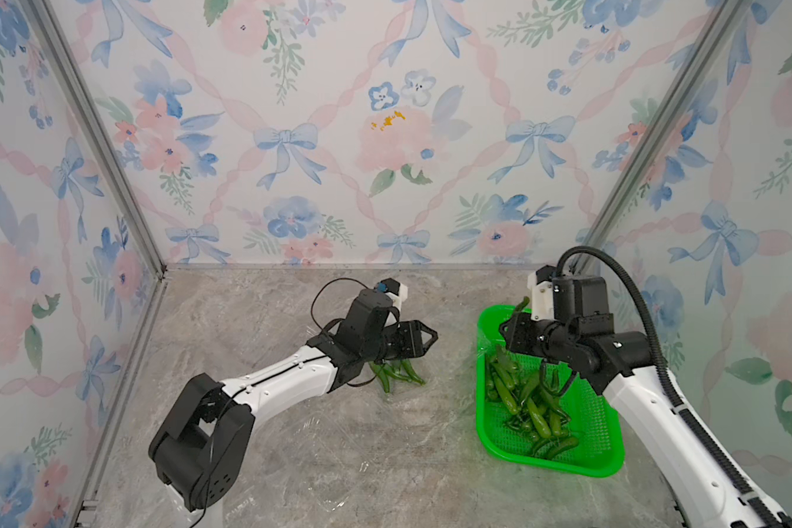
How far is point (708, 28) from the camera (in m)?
0.793
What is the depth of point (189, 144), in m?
0.984
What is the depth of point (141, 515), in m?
0.826
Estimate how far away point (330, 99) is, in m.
0.915
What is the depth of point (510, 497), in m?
0.851
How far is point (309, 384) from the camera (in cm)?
57.1
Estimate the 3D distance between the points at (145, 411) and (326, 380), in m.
0.541
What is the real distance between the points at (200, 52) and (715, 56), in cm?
96.0
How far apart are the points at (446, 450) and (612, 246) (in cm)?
70.1
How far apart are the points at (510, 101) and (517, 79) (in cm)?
4.3
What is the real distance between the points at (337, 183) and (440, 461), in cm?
67.1
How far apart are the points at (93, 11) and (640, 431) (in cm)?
107.1
